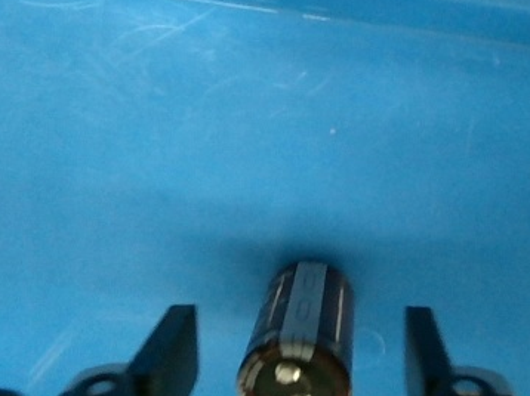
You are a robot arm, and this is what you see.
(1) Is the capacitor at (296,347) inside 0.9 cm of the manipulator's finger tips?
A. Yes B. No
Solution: B
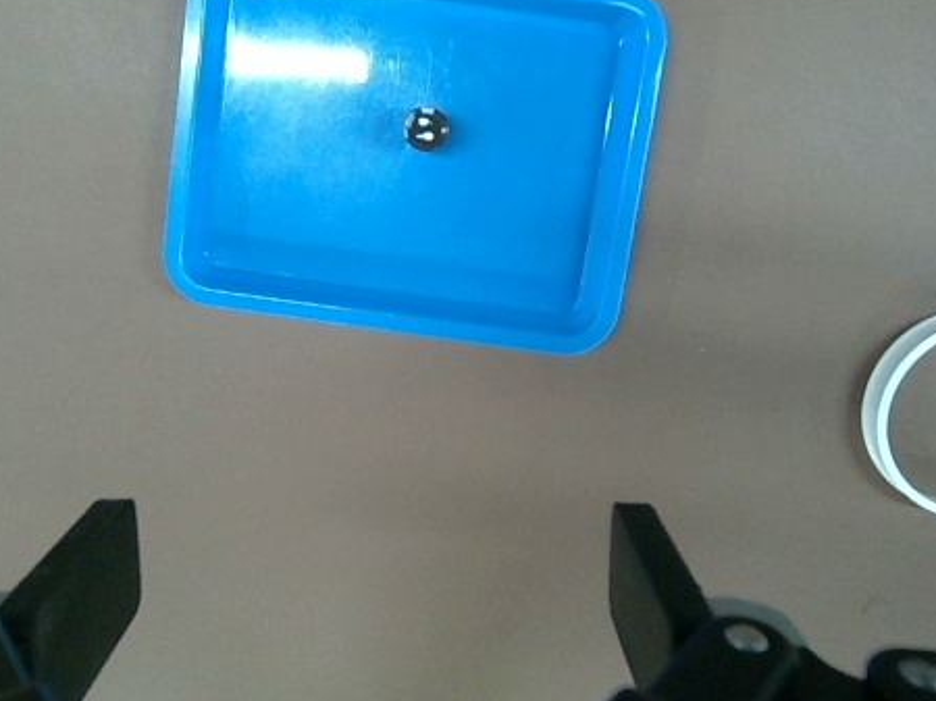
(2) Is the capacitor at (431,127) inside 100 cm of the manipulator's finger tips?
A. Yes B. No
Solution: A
